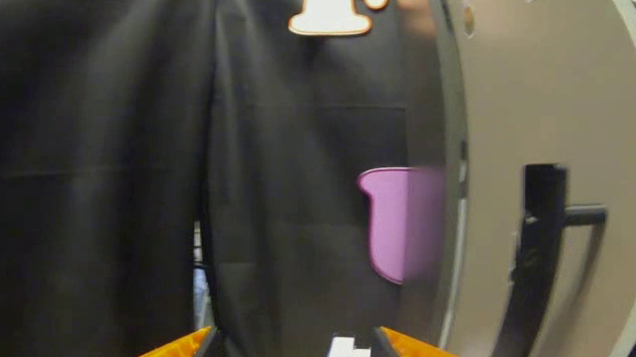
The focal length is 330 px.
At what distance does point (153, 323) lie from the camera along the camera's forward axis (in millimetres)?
434

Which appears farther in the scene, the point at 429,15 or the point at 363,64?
the point at 363,64

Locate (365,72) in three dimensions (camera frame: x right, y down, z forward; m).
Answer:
(0.102, -0.253, 0.637)

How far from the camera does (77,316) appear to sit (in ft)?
0.933

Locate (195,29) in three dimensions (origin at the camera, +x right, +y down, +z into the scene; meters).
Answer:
(-0.245, -0.352, 0.565)

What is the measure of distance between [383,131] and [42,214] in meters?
0.604

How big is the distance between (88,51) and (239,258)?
52.6 centimetres

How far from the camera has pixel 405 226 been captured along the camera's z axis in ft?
2.016

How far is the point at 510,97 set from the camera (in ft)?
0.660

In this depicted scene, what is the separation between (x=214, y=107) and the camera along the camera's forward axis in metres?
0.633

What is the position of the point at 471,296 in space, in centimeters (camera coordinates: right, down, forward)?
(14.8, 12.4, 26.1)

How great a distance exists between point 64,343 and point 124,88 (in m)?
0.408

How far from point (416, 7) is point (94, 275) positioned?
587 mm

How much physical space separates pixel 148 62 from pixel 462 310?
578 millimetres

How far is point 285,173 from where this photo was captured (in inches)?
26.35

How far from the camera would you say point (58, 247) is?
27.8 cm

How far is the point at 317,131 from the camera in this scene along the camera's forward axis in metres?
0.668

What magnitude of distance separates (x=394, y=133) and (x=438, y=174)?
32.8 centimetres

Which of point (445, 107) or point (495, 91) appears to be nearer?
point (495, 91)

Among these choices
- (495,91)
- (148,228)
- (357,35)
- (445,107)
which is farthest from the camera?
(357,35)

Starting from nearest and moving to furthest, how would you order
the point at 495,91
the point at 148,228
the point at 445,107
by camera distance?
the point at 495,91, the point at 445,107, the point at 148,228

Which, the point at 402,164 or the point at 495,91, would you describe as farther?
the point at 402,164

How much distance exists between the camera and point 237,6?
66.7cm
